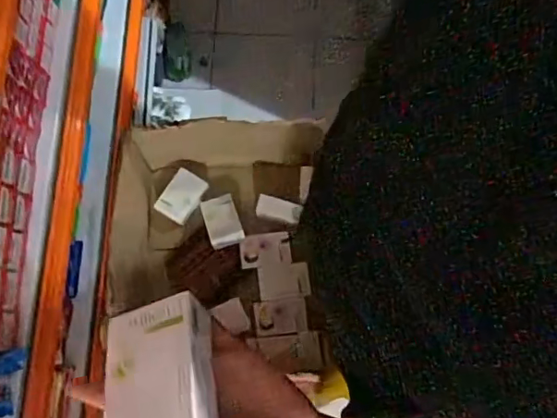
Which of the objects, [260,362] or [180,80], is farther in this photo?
[180,80]

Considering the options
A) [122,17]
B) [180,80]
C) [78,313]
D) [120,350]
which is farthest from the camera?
[180,80]

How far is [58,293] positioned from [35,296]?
0.117m

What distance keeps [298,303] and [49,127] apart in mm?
502

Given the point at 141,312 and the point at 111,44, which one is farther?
the point at 111,44

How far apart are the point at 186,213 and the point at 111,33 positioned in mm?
365

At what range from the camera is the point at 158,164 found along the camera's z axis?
1.013 metres

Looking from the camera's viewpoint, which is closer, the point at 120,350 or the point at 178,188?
the point at 120,350

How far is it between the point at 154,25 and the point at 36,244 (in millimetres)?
615

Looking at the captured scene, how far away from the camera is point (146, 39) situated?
105.8cm

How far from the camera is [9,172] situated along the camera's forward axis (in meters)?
0.585

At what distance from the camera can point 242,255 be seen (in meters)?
0.972

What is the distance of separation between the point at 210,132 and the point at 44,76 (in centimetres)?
37.6

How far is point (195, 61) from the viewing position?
53.43 inches

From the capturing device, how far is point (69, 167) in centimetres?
77.4

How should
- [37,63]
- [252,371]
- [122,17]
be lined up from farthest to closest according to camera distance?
1. [122,17]
2. [37,63]
3. [252,371]

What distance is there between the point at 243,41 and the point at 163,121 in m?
0.315

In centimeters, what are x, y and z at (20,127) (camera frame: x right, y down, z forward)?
(-30.5, -9.7, 61.1)

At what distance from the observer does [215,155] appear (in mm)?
1014

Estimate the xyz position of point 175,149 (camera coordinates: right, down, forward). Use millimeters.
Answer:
(-199, -114, 991)

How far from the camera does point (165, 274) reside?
38.64 inches

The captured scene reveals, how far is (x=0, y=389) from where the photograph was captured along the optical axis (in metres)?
0.547

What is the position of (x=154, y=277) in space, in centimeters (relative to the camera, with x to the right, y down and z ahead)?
(-23.4, 13.0, 97.4)
